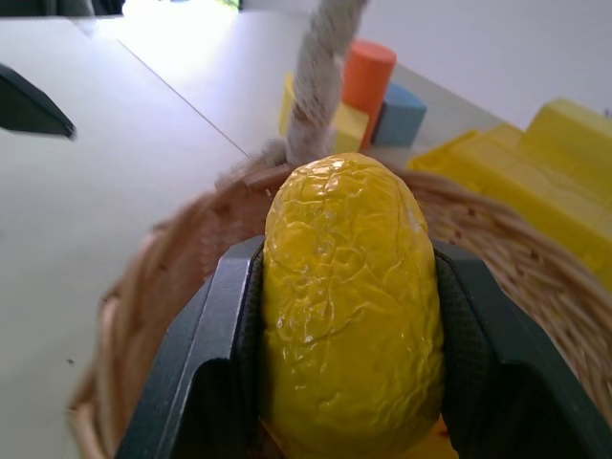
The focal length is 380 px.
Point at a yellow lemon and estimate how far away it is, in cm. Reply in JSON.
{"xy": [354, 372], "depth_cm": 6.3}
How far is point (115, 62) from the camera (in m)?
0.450
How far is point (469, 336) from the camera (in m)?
0.063
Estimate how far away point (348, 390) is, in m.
0.063
